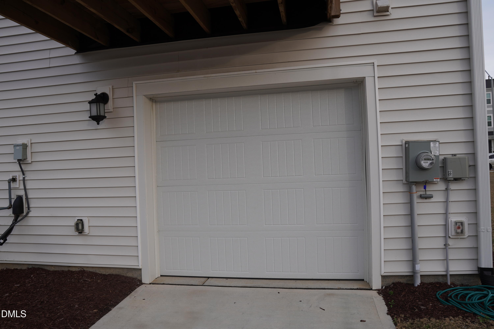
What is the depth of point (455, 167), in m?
3.133
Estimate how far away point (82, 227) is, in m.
3.839
